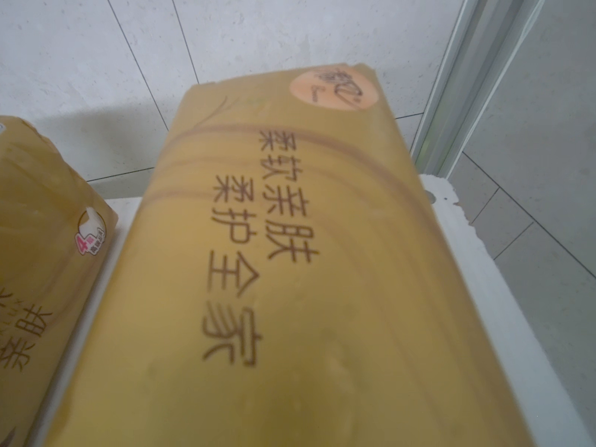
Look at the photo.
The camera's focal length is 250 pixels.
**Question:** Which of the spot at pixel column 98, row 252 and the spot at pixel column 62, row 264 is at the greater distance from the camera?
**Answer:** spot at pixel column 98, row 252

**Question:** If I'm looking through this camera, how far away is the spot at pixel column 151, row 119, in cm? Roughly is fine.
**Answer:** 20

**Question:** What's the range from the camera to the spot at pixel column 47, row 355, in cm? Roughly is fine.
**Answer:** 10

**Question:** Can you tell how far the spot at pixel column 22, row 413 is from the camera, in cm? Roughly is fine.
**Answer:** 9

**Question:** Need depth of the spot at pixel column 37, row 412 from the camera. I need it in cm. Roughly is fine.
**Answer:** 9

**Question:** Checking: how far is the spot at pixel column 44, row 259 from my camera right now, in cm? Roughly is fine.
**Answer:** 10

